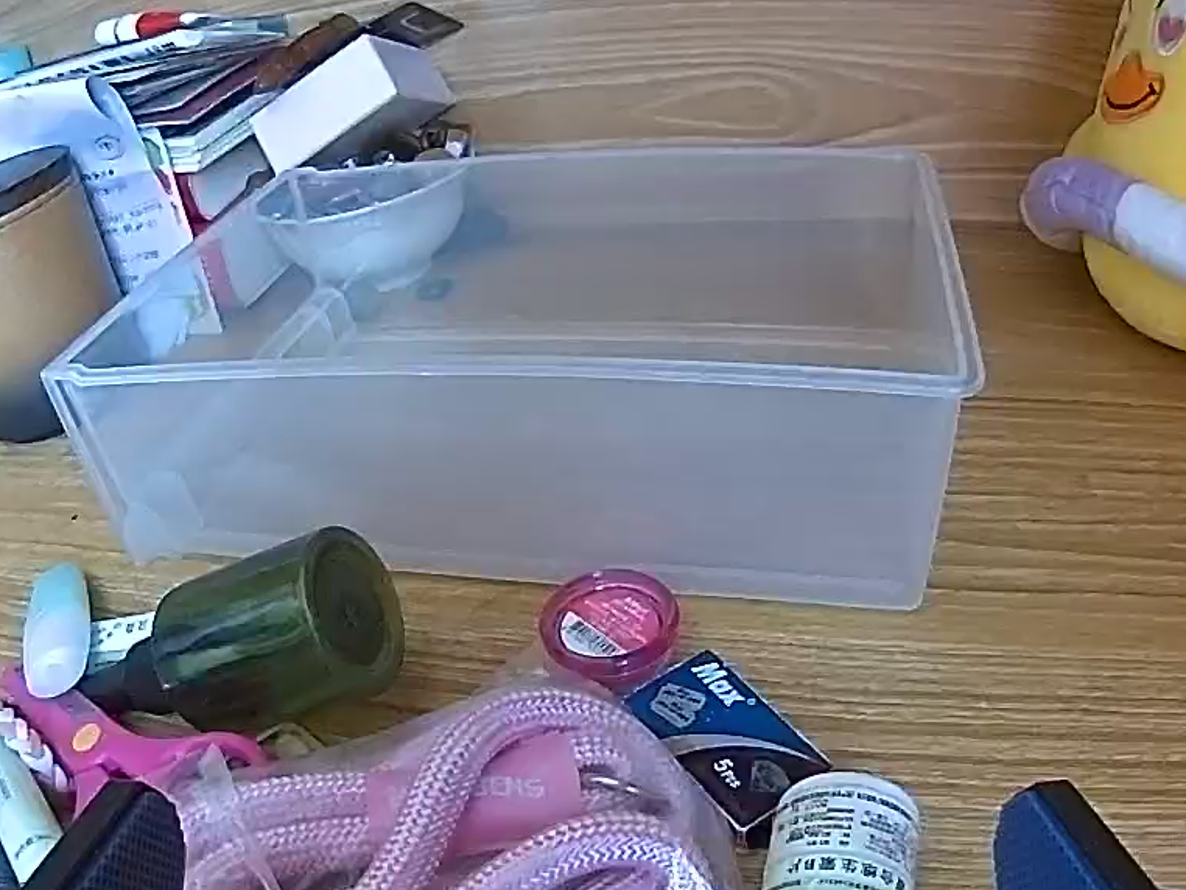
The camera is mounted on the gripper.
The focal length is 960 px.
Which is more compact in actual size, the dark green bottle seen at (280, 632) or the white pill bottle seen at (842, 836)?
white pill bottle

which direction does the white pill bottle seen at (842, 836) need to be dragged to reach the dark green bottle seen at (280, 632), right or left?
left

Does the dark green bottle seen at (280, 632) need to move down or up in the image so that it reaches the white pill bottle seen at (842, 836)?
down

